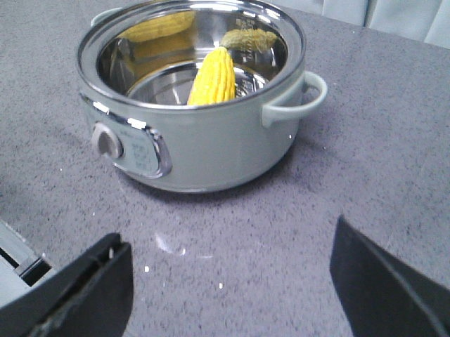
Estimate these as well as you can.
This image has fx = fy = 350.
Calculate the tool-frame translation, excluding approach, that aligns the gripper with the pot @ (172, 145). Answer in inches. It's 2.0 in to the left and 1.0 in down in the gripper's frame.
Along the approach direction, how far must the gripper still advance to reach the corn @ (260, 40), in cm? That'd be 35.2 cm.
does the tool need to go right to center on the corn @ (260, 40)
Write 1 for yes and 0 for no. 1
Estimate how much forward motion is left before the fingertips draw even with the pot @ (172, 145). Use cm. The pot @ (172, 145): 19.9 cm.
